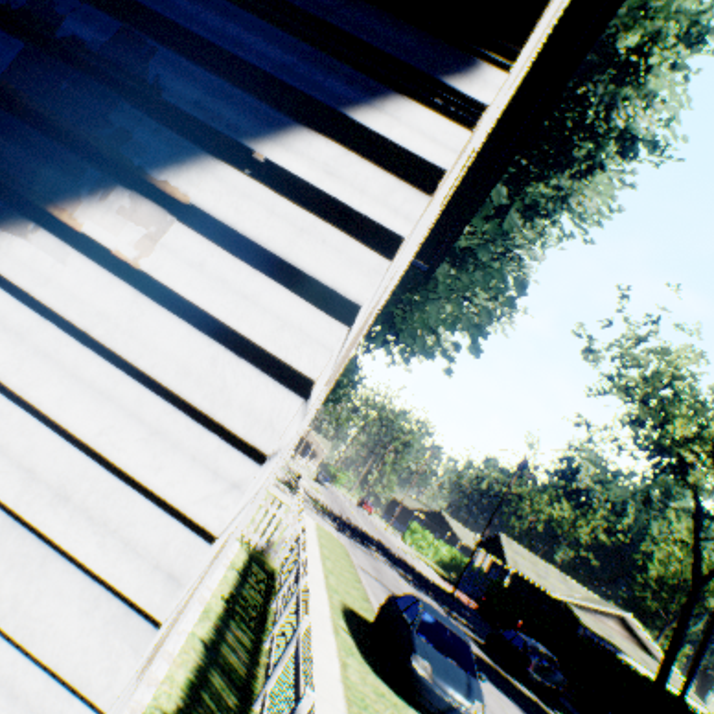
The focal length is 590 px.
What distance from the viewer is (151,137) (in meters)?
1.65

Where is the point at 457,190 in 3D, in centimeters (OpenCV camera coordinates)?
(189, -325, 1137)

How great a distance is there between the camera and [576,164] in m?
21.2

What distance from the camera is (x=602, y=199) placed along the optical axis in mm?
21751

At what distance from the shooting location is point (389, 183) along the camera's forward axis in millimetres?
1706

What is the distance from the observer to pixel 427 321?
20471 millimetres

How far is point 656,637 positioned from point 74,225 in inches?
3845

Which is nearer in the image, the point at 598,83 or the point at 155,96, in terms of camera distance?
the point at 155,96

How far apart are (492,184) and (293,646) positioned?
8199 millimetres

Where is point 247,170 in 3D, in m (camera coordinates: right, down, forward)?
(-0.33, -0.56, 1.67)

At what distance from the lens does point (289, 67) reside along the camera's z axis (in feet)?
5.66

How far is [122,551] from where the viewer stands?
150cm

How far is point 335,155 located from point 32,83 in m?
0.98

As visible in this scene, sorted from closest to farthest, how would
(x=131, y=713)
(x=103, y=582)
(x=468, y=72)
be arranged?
(x=103, y=582), (x=468, y=72), (x=131, y=713)

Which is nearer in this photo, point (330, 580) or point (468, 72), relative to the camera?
point (468, 72)

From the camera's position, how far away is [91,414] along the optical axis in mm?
1532

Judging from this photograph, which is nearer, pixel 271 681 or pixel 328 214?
pixel 328 214

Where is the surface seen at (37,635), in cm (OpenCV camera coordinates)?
(-79, 68, 145)

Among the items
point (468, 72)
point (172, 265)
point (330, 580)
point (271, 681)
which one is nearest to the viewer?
point (172, 265)

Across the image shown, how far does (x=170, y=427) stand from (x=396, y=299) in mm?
21581

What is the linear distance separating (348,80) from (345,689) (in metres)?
11.5

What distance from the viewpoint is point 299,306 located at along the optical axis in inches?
64.1

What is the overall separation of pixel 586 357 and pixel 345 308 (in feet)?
142
